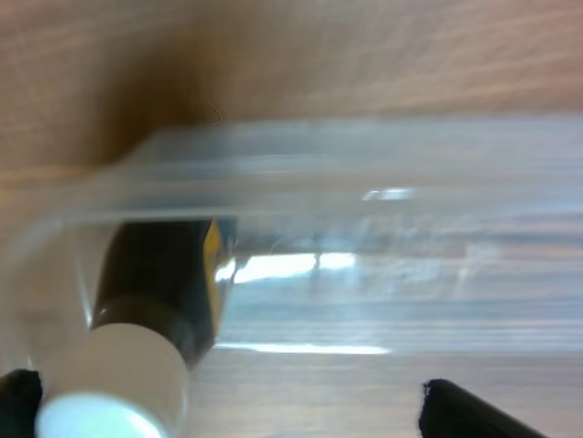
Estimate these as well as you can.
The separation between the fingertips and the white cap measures 1.0 in.
